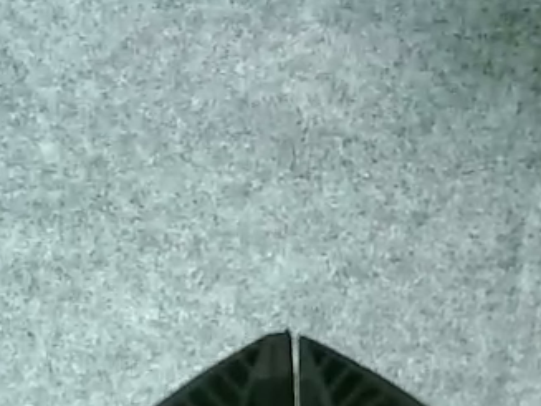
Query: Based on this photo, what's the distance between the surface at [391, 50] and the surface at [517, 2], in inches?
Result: Approximately 1.4 in
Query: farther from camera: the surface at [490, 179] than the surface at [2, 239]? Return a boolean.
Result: False
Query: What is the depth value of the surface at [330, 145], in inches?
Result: Approximately 8.3 in
